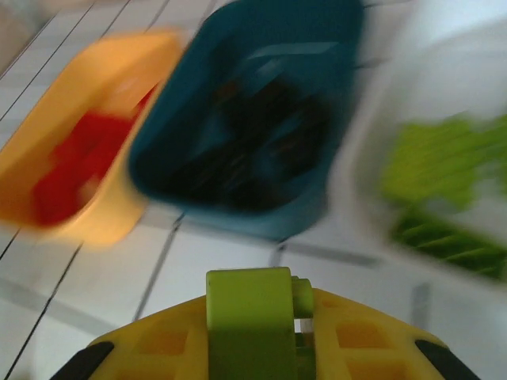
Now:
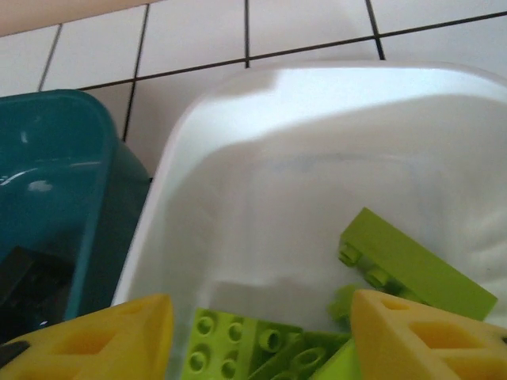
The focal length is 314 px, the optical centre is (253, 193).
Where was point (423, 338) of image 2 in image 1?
on the gripper
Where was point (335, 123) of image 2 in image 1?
out of view
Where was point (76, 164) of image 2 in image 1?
[301, 50]
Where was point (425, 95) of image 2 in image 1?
out of view
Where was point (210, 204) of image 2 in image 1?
[412, 69]
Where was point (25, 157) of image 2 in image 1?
[268, 41]
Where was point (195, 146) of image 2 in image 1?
[426, 14]
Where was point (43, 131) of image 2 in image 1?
[296, 18]
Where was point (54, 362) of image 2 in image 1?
on the gripper
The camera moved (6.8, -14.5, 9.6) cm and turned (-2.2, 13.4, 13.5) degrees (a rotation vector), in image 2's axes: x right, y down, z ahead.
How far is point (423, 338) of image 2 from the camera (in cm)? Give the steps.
Match in image 1: it moves with the camera, so can't triangulate
Depth: about 7.0 cm
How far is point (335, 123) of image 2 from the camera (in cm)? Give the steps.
Match in image 1: out of view, so can't triangulate
Depth: about 17.4 cm
